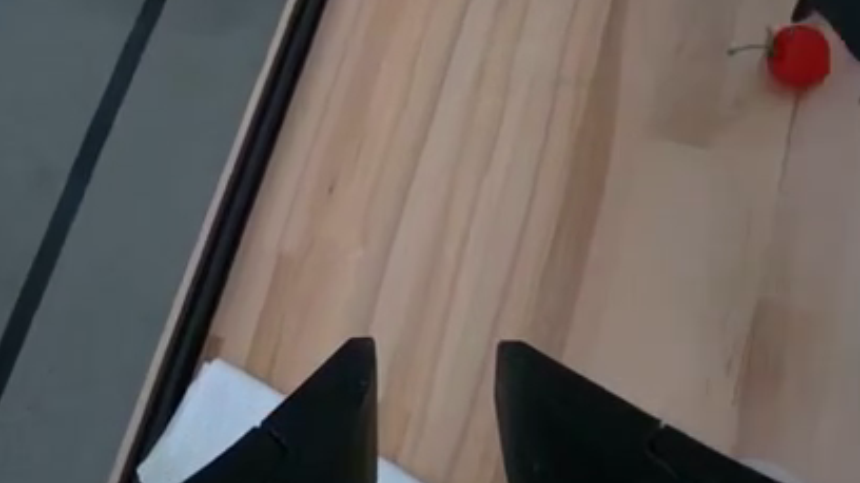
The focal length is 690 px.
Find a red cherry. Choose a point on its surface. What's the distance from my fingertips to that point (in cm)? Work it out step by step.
Where the fingertips would meet: at (437, 376), depth ≈ 11.0 cm
Red cherry: at (797, 49), depth ≈ 46.4 cm
Ahead = object depth − fingertip depth = 46.4 − 11.0 = 35.4 cm
Right of the fingertips ≈ 28.1 cm
Down from the fingertips ≈ -16.1 cm
Total distance = √(ahead² + right² + down²) = √(35.4² + 28.1² + (-16.1)²) = 48.0 cm
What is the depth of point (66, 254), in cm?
168.4
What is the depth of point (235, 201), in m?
0.572
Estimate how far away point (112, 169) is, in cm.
172.9
